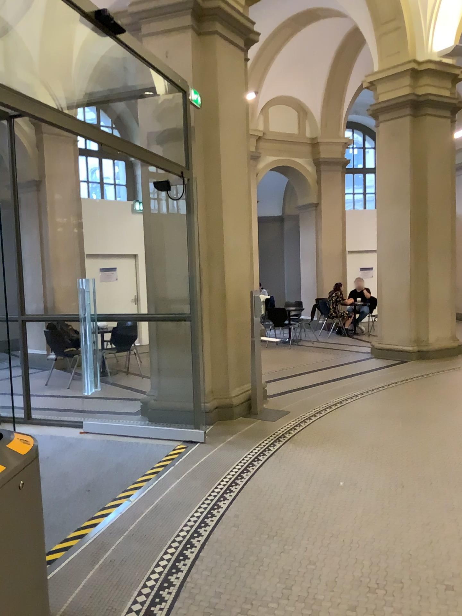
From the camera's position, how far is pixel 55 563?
2.76m

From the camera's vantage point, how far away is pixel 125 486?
12.3ft

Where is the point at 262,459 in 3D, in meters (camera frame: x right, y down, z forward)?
(0.25, 1.25, 4.16)

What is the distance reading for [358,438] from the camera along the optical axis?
4.57m

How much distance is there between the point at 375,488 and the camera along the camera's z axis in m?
3.55

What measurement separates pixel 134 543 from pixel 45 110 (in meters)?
2.49

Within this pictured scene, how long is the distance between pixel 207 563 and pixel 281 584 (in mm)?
427

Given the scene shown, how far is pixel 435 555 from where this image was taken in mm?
2719

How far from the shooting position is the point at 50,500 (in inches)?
139

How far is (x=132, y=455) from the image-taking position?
4363 mm

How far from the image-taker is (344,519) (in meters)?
3.13

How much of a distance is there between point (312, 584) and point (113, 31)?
3.59 m

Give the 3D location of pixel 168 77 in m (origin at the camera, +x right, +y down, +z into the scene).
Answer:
(-0.56, -2.00, 4.47)

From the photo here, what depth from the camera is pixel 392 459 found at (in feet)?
13.3

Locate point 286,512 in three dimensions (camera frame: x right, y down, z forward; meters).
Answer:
(0.35, 1.31, 3.25)

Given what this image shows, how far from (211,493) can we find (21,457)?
215 cm
